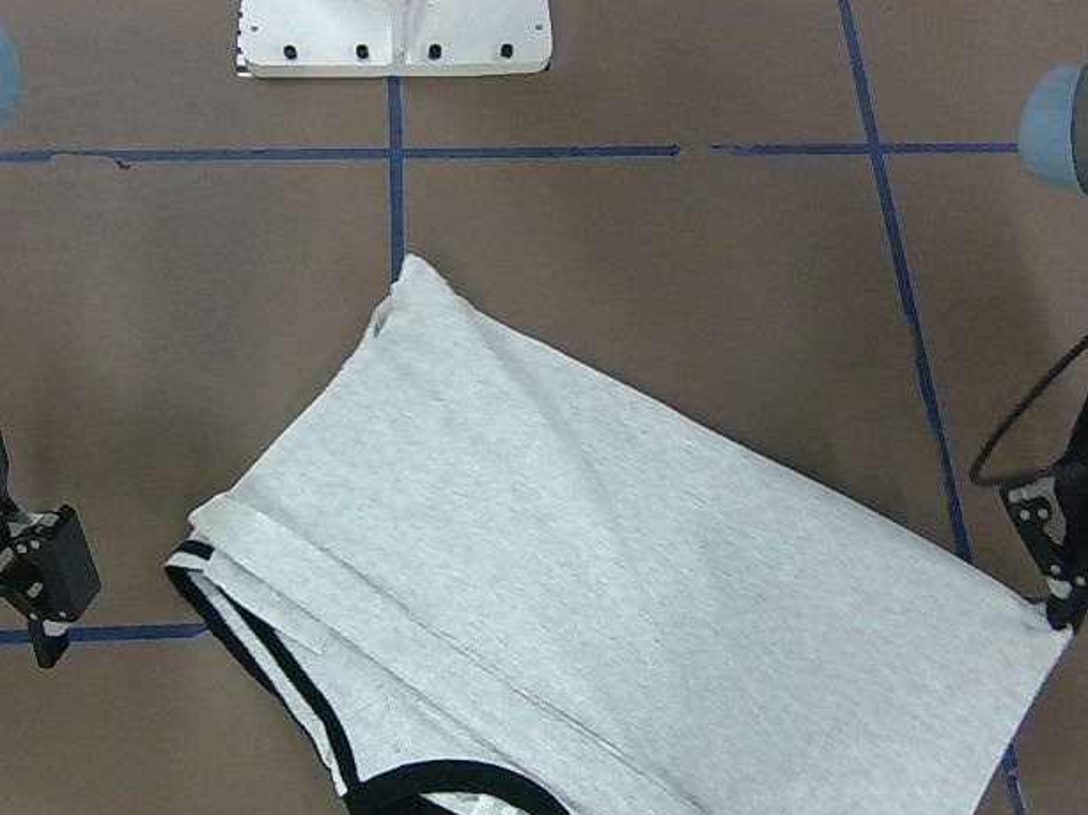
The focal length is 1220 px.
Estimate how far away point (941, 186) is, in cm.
101.5
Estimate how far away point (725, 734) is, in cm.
80.0
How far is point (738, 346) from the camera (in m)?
0.936
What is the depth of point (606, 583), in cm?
83.9
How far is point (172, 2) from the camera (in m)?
1.059
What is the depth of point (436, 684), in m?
0.802
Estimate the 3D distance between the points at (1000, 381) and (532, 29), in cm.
48.3
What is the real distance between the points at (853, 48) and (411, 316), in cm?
48.7
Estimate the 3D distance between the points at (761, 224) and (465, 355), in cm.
28.6
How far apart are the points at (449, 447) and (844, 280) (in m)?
0.349
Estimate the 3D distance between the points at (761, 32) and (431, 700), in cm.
65.4
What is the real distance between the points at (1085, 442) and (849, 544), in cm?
17.7
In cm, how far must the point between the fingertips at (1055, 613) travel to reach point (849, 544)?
13.3
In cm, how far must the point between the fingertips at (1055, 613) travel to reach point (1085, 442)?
14.2
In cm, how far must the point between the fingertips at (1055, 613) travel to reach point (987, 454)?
15.1
